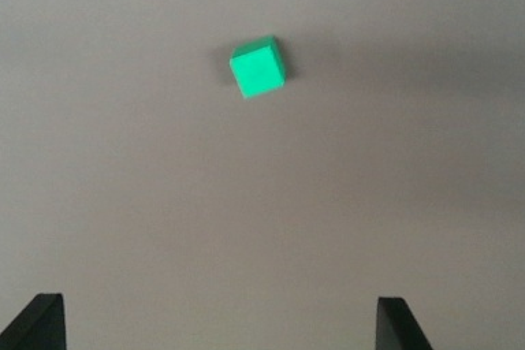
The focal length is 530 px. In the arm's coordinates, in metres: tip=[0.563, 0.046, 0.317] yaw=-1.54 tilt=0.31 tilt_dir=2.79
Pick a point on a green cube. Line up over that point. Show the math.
Green cube: pixel (256, 62)
Going straight down, the gripper lands at: (283, 78)
Error right in the image ~ -0.022 m
Error up in the image ~ 0.014 m
Image right, in the arm's axes = (cos(yaw), sin(yaw)) = (cos(-1.54), sin(-1.54)) = (0.031, -1.000)
Image up, in the arm's axes = (-sin(yaw), cos(yaw)) = (1.000, 0.031)
Move = error right * image right + error up * image up = -0.022 * (0.031, -1.000) + 0.014 * (1.000, 0.031) = (0.013, 0.022) m
Target = tip + move = (0.563, 0.046) + (0.013, 0.022) = (0.576, 0.068) m
Distance to move = sqrt(0.013**2 + 0.022**2) = 0.026 m
Lined up already (within 0.02 m)? 0.026 >= 0.02, so no
